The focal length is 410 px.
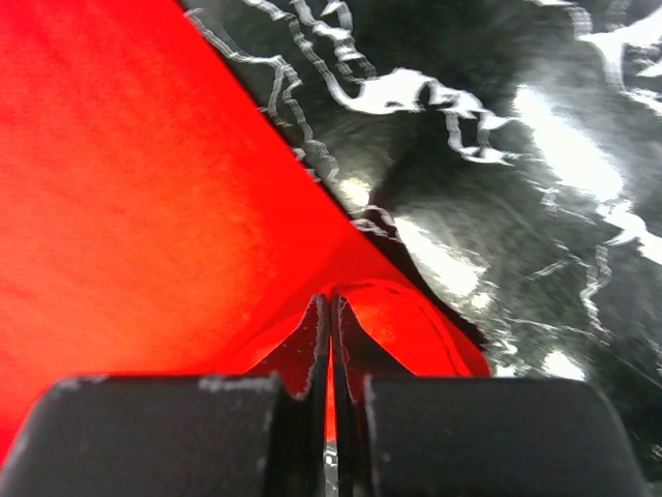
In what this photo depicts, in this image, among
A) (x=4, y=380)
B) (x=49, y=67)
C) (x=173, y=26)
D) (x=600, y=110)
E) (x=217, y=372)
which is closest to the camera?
(x=600, y=110)

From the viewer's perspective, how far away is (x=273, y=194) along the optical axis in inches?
7.17

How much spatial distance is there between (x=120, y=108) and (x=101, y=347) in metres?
0.18

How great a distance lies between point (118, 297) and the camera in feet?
0.83

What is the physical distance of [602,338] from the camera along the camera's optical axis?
172mm

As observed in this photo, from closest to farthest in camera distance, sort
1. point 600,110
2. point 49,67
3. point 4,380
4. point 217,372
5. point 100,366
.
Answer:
point 600,110 < point 49,67 < point 217,372 < point 100,366 < point 4,380

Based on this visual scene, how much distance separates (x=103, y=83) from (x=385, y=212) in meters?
0.14

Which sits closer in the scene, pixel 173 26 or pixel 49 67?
pixel 173 26

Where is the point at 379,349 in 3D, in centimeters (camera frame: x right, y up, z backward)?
(1.0, -2.3, -9.5)

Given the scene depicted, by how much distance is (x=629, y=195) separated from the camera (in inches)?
5.55

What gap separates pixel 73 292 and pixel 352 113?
22.4cm

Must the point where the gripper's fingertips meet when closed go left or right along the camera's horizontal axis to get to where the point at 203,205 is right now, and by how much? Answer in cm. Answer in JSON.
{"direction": "left", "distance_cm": 6.2}

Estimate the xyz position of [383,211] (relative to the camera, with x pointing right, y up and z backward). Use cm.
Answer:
(2.0, 1.7, -17.2)

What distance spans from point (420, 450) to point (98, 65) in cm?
20.4

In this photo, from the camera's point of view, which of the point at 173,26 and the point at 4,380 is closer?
the point at 173,26

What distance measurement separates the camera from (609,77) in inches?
4.95

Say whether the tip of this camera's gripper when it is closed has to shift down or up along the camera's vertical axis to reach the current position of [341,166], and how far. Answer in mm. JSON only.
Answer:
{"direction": "up", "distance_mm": 55}

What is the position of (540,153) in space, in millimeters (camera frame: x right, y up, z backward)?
(73, 35, -143)

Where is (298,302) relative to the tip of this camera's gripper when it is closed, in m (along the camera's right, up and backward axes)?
(-0.017, -0.007, -0.063)

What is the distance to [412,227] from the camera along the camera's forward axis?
0.17m

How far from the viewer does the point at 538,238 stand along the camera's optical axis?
0.520 ft

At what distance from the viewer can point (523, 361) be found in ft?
0.62

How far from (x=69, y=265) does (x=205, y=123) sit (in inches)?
5.86

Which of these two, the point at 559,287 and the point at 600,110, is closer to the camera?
the point at 600,110

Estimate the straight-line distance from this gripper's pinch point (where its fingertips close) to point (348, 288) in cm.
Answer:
4.1

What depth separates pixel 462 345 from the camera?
0.19m

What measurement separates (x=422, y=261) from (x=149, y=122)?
0.451 feet
